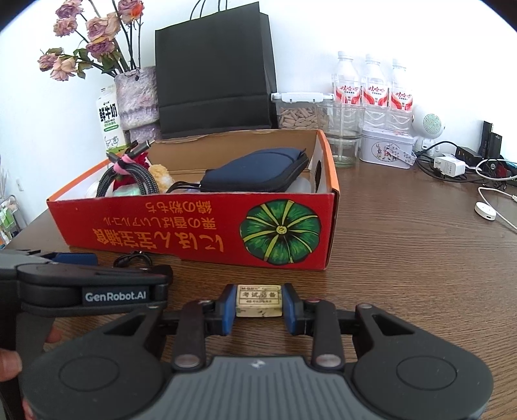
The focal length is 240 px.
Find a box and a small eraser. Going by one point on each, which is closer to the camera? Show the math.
Box: pixel (375, 142), depth: about 38.7 cm
Small eraser: pixel (257, 301), depth: about 14.3 cm
Depths: 14.3 < 38.7
Closer to the camera: small eraser
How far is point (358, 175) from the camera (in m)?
0.360
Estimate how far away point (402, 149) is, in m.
0.372
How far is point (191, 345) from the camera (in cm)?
6.2
